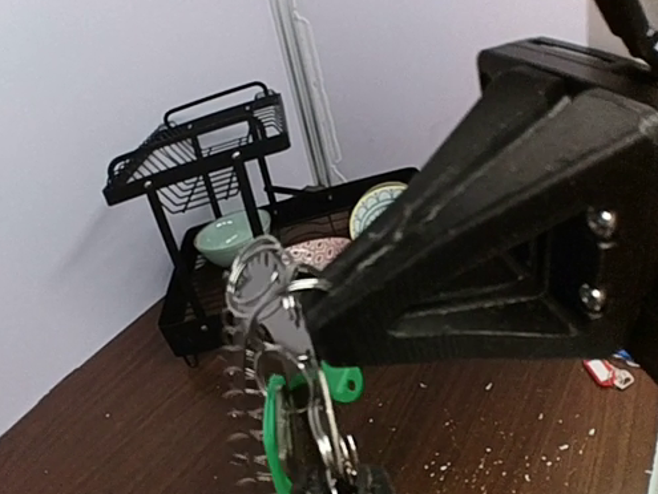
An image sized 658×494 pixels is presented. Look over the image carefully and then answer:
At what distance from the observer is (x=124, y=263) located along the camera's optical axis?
0.643m

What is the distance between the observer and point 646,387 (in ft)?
1.173

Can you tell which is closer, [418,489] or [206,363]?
[418,489]

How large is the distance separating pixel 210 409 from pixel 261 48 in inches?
25.80

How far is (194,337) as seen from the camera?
0.515 metres

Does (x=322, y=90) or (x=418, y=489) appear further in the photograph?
(x=322, y=90)

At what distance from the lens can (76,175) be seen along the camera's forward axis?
560 mm

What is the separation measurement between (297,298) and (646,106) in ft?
0.270

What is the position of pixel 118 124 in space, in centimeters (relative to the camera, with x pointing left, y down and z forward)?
(31.3, -18.3, 60.0)

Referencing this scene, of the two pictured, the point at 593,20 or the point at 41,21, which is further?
the point at 41,21

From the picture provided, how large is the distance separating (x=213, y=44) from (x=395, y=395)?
25.00 inches

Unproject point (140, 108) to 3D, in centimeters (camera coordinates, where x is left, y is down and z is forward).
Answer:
(29.0, -21.4, 62.5)

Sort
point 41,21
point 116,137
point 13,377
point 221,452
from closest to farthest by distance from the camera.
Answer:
1. point 221,452
2. point 41,21
3. point 13,377
4. point 116,137

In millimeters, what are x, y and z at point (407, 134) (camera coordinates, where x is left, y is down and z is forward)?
(-148, -213, 823)

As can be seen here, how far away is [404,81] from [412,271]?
753 mm

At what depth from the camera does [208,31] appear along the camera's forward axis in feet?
2.278

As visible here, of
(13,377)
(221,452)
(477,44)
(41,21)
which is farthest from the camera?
(477,44)

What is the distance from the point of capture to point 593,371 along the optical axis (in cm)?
39.2

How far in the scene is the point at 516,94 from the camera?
9.1 cm

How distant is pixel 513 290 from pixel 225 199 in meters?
0.708

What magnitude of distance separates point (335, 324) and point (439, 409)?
1.217ft

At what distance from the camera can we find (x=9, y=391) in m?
0.497

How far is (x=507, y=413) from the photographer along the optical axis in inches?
15.19
